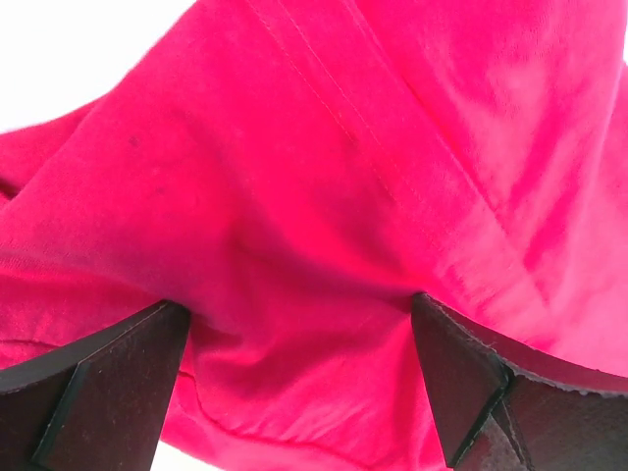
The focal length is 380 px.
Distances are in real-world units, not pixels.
Straight-line distance, point (45, 170) to point (403, 116): 11.2 centimetres.
The camera's distance to point (335, 173) comes out to 12.8 centimetres.
The camera sees point (341, 31) at a depth of 11.3 centimetres.
The vector from point (411, 85) to point (335, 173) has a length of 3.7 centimetres.
The depth at point (403, 116) is 12.3 centimetres.
